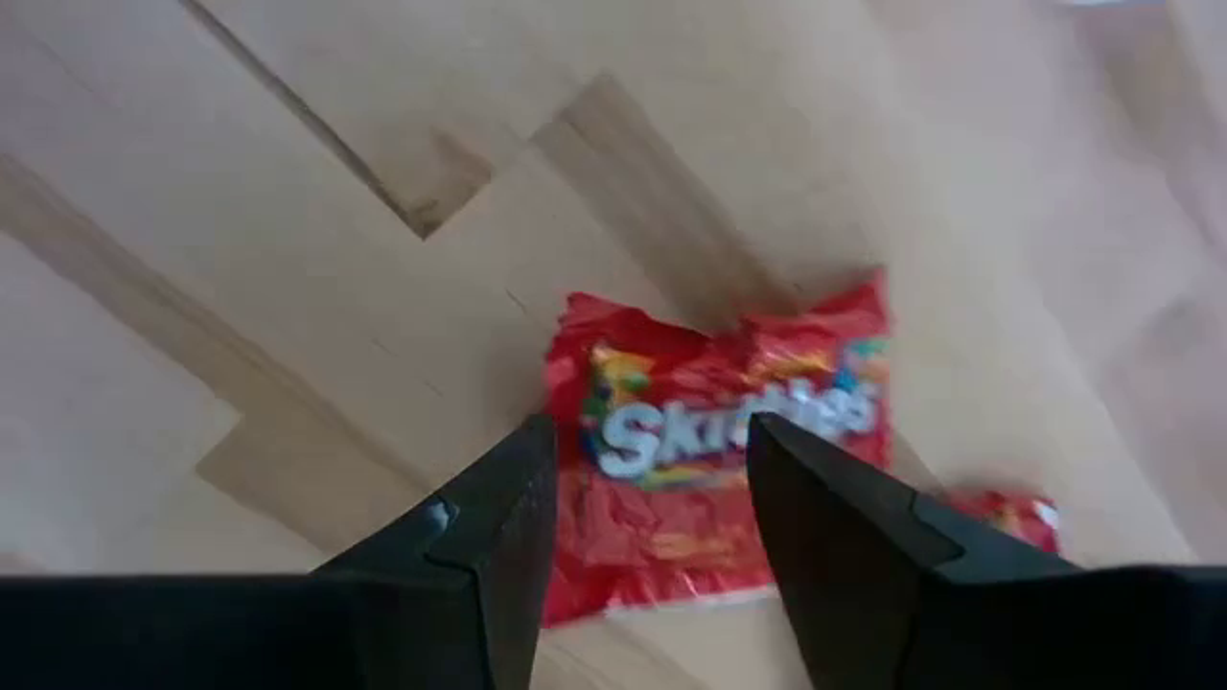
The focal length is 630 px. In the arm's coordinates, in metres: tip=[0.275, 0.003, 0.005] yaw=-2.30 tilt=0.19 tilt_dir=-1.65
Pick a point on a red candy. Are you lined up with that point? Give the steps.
Red candy: pixel (658, 386)
Where the gripper would land: (666, 440)
Error right in the image ~ -0.001 m
Error up in the image ~ 0.010 m
Image right, in the arm's axes = (cos(yaw), sin(yaw)) = (cos(-2.30), sin(-2.30)) = (-0.666, -0.746)
Image up, in the arm's axes = (-sin(yaw), cos(yaw)) = (0.746, -0.666)
Move = error right * image right + error up * image up = -0.001 * (-0.666, -0.746) + 0.010 * (0.746, -0.666) = (0.008, -0.006) m
New position = tip + move = (0.275, 0.003) + (0.008, -0.006) = (0.283, -0.003) m
Distance to move = sqrt(0.008**2 + (-0.006)**2) = 0.010 m
Lined up (within 0.02 m)? 0.010 < 0.02, so yes
